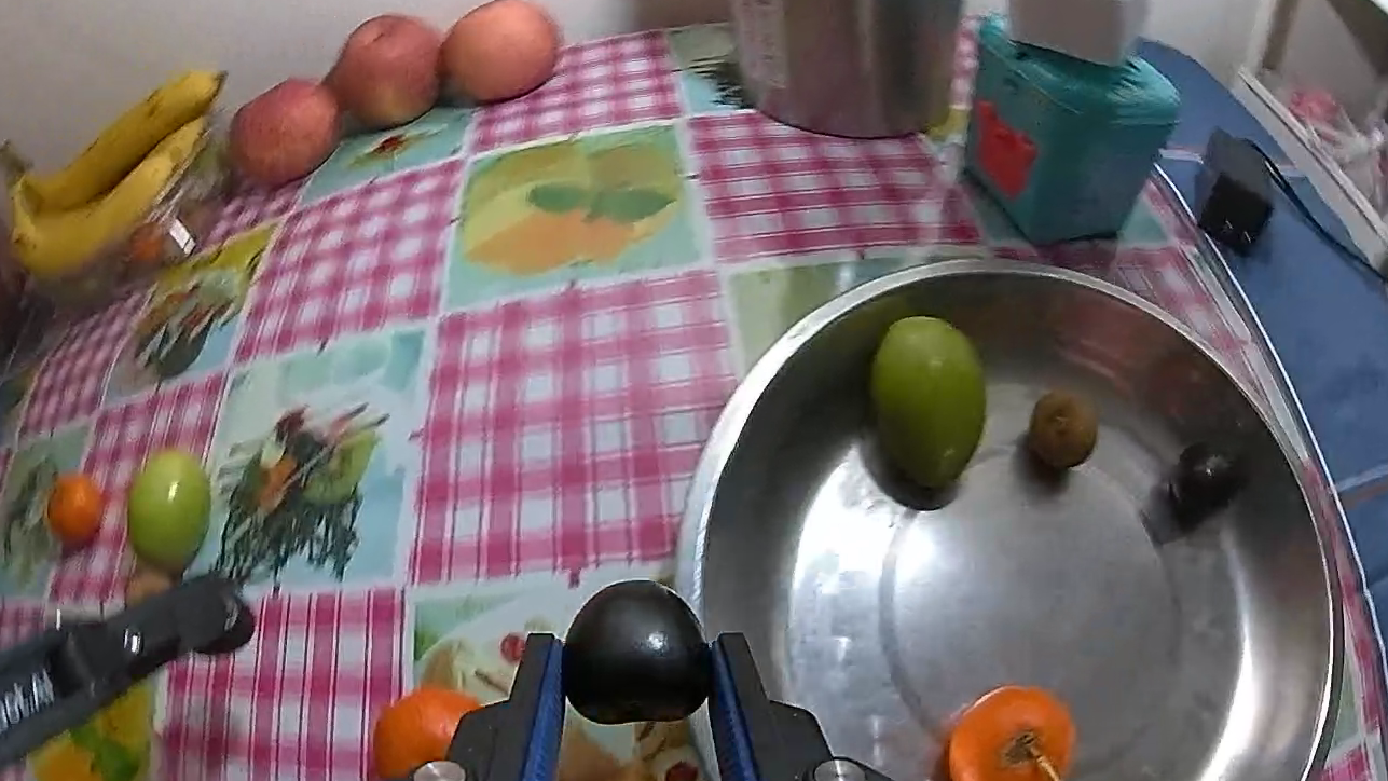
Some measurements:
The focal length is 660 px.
Prompt: Which border of the frame, left or right, lies nearest the green fruit @ (930, 401)?
A) right
B) left
Response: A

Prompt: With left and right reversed by mistake, which of the dark plum or the green fruit @ (930, 401) would be picked as 'the one on the right'?
A) the green fruit
B) the dark plum
Response: B

Prompt: Viewing this photo on a small screen that starts at the top and scrolls down, which of the dark plum or the green fruit @ (930, 401) comes into view last?
A) the green fruit
B) the dark plum
Response: B

Prompt: With one ping from a sonar on the camera, would it pick up the echo off the dark plum before the one off the green fruit @ (930, 401)?
A) yes
B) no
Response: A

